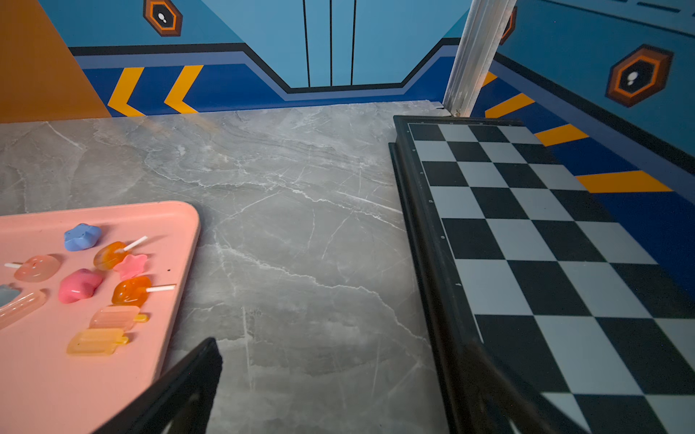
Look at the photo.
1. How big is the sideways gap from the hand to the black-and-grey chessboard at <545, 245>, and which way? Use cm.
14.7 right
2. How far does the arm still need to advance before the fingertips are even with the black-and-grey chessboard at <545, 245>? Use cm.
8.6
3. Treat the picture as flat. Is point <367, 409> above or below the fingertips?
below
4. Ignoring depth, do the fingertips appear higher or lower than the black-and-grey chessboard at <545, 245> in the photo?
lower
